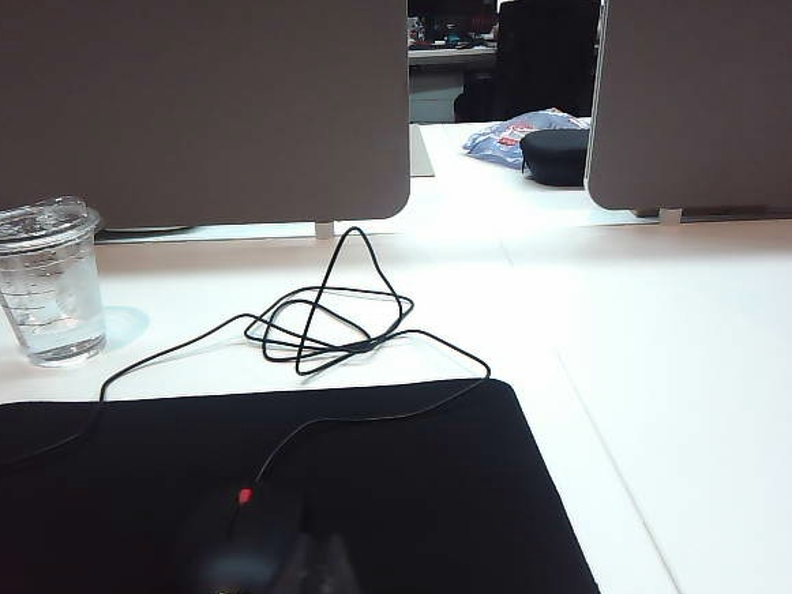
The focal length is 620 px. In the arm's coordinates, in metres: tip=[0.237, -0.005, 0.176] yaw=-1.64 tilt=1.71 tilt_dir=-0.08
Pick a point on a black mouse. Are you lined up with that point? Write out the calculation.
Black mouse: pixel (237, 536)
Spot straight below the gripper: below the picture
Error right in the picture ≈ -0.061 m
Error up in the picture ≈ 0.142 m
Picture right, in the arm's axes = (cos(yaw), sin(yaw)) = (cos(-1.64), sin(-1.64)) = (-0.069, -0.998)
Picture up, in the arm's axes = (-sin(yaw), cos(yaw)) = (0.998, -0.069)
Move = error right × picture right + error up × picture up = -0.061 × (-0.069, -0.998) + 0.142 × (0.998, -0.069) = (0.146, 0.051) m
Goal = tip + move = (0.237, -0.005) + (0.146, 0.051) = (0.383, 0.046) m
Length of the move = √(0.146² + 0.051²) = 0.155 m
Lined up (within 0.02 m)? 0.155 ≥ 0.02, so no
